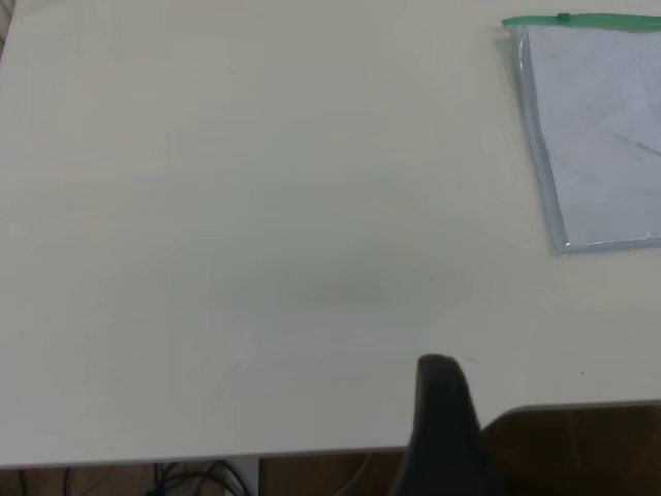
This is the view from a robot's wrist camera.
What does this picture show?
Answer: It shows a mostly bare, light-coloured table seen from above, with a flat plastic bag on the right, a dark blurry shape at the bottom edge and some cables below the table.
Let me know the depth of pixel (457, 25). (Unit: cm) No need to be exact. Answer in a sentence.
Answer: It's roughly 61 centimetres from the lens.
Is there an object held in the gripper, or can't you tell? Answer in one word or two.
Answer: Can't tell
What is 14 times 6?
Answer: It is 84.
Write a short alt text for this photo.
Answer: A clear zip bag with a green strip lies on a pale tabletop.
